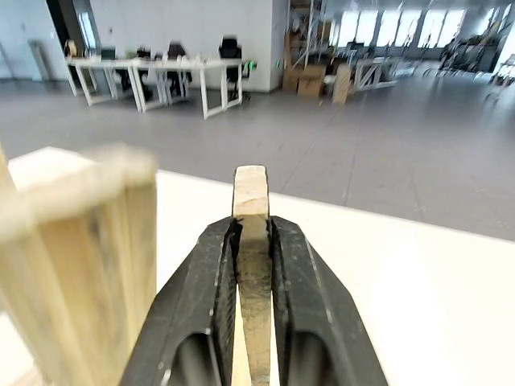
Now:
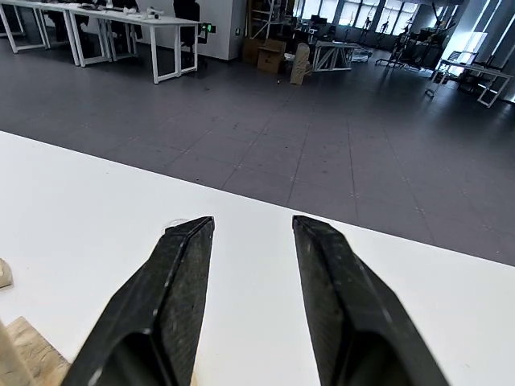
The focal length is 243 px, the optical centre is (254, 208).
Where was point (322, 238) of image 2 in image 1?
on the gripper
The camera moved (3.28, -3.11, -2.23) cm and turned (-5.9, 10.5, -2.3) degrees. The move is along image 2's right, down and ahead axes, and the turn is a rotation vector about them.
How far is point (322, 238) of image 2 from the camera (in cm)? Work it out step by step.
In image 1: it moves with the camera, so can't triangulate
Depth by eye ≈ 6.8 cm
